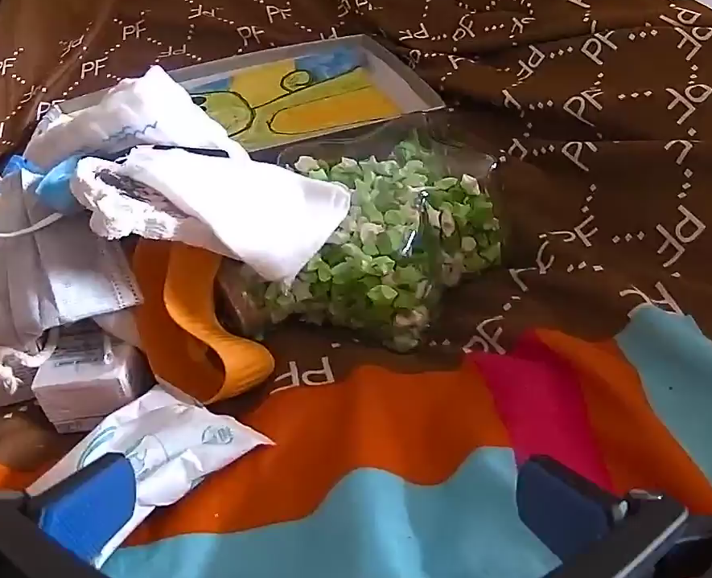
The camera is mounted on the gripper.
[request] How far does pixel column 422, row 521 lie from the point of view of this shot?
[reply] 20cm
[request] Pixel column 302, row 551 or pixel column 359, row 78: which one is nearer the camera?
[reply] pixel column 302, row 551
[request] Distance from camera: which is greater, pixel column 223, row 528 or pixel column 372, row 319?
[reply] pixel column 372, row 319
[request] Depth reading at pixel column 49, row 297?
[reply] 25cm
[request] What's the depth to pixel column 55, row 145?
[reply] 29cm
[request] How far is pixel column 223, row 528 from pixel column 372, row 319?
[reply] 14cm
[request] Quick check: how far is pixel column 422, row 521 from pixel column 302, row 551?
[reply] 5cm
